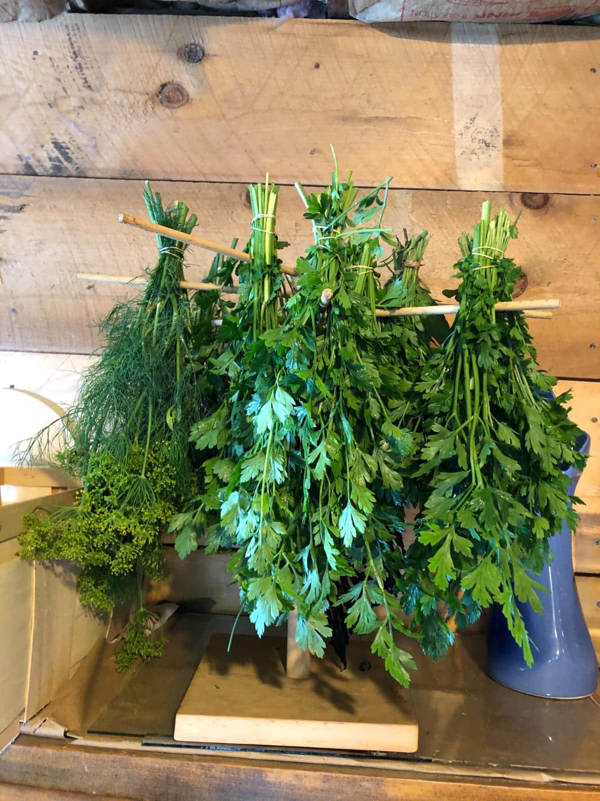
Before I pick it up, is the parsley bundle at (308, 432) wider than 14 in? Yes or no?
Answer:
no
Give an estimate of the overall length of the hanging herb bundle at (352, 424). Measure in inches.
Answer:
15.9
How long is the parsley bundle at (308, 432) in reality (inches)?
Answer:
14.7
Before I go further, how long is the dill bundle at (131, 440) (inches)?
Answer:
16.0
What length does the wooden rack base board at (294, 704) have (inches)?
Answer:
7.4
